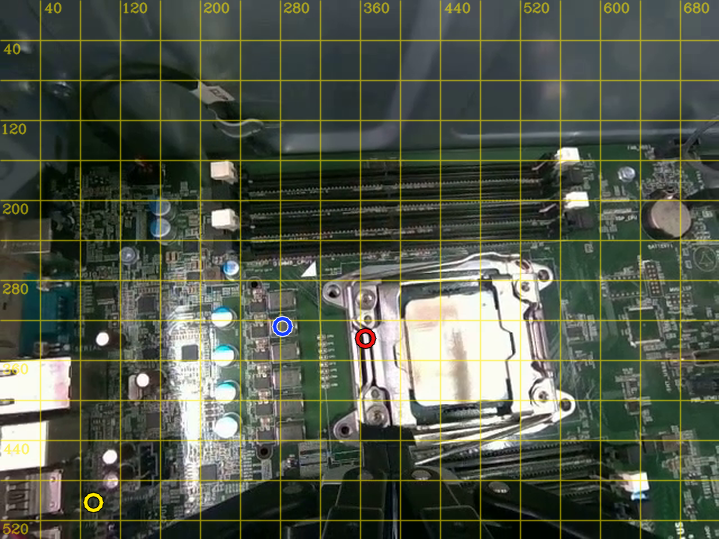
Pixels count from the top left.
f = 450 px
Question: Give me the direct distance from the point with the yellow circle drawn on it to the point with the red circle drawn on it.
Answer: ~0.118m

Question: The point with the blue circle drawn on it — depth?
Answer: ~0.178m

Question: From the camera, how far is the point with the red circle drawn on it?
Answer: ~0.183m

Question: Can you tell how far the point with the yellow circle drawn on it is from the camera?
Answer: ~0.162m

